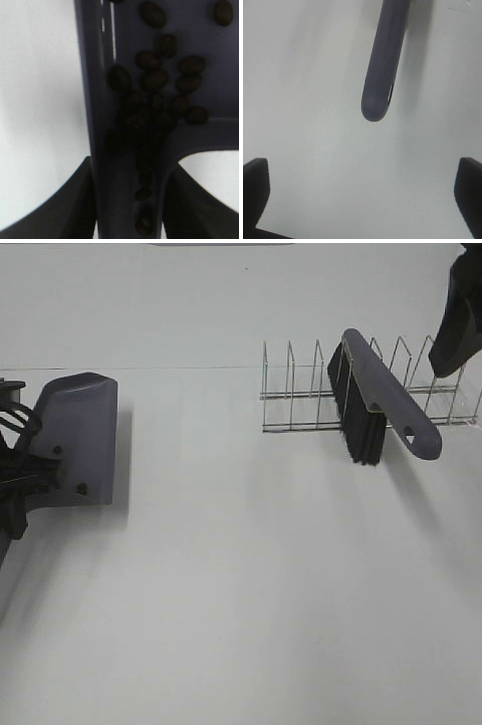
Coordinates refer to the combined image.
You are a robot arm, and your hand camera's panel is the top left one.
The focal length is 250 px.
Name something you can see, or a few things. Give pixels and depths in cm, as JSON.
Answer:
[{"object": "beans", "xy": [155, 94], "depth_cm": 11.4}]

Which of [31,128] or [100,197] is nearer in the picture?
[100,197]

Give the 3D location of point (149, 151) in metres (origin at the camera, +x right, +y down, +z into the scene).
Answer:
(0.014, 0.016, 0.120)

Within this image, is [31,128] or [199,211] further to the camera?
[31,128]

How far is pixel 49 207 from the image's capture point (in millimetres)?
77

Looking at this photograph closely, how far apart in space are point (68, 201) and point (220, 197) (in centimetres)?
13.6

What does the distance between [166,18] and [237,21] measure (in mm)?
31

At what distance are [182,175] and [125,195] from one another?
4.1cm

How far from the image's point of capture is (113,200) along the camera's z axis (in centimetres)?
12.9

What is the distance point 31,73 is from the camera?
143 millimetres

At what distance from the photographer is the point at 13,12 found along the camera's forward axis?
13.0 cm

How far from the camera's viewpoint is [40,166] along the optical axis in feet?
0.552

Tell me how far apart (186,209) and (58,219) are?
4.0 centimetres

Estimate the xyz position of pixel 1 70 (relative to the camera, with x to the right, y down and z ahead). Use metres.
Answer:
(-0.067, -0.028, 0.142)

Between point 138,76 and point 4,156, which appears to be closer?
point 138,76

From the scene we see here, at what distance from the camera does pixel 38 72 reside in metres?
0.143

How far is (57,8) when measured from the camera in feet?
0.422

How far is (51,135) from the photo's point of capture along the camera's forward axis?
0.159m
